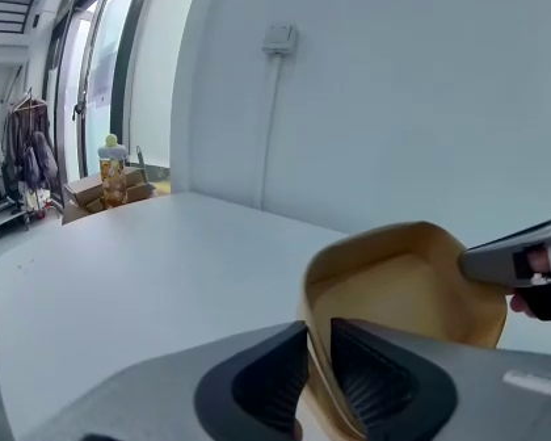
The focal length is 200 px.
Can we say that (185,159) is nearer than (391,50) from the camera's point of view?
No

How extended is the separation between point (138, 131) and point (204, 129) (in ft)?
3.31

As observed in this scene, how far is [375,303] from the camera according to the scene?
0.14m

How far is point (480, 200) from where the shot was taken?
379mm

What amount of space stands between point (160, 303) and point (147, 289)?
0.04 m

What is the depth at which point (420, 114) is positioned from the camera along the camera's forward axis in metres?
0.39

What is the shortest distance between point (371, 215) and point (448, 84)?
16.81 inches

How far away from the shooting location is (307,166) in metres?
0.55

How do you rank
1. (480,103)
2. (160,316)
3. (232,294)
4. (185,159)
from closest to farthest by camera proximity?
(160,316), (232,294), (480,103), (185,159)

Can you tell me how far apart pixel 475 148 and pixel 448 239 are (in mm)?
479

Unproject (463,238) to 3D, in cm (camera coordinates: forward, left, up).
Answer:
(42.6, -55.5, -5.2)

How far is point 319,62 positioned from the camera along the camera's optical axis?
17.56 inches

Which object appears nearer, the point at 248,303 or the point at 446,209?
the point at 248,303

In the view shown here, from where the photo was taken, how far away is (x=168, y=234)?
1.380ft

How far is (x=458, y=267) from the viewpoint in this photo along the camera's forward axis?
0.13m

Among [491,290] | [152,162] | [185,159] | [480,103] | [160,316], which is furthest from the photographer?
[152,162]

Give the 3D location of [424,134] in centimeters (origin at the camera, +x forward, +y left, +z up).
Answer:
(40.2, -37.9, 23.2)

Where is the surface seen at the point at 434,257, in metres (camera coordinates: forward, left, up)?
(0.151, -0.153, -0.037)

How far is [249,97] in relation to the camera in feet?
1.80

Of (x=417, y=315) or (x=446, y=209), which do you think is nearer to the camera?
(x=417, y=315)

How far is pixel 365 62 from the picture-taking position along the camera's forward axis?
1.319ft

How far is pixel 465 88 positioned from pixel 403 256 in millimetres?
554

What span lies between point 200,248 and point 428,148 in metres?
0.60
